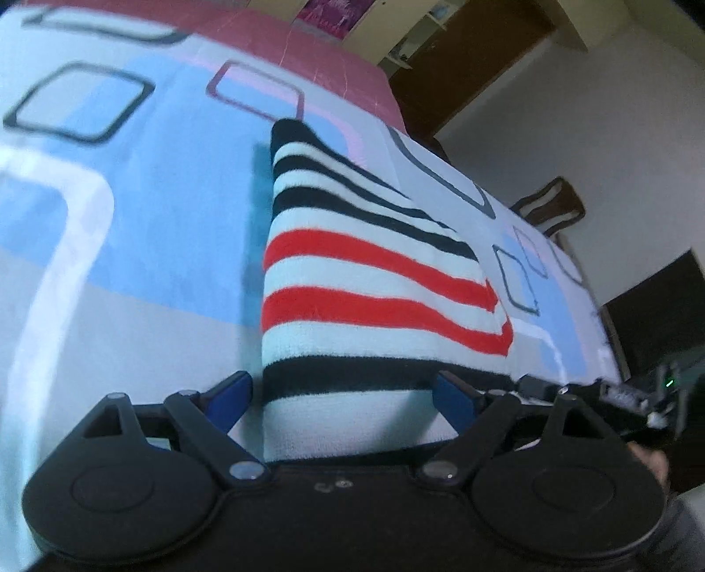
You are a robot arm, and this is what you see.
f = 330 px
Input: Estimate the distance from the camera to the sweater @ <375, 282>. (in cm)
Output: Maybe 17.4 centimetres.
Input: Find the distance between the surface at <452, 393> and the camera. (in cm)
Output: The surface at <452, 393> sits about 12.7 centimetres away.
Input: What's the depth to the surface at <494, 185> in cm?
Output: That's 248.9 centimetres.
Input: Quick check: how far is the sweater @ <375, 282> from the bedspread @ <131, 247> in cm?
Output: About 13.1 centimetres.
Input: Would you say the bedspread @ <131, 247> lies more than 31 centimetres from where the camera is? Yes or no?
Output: No.
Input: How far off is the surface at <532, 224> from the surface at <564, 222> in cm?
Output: Roughly 25.7 centimetres in a straight line.
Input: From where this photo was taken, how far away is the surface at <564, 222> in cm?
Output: I'd say 189.0 centimetres.
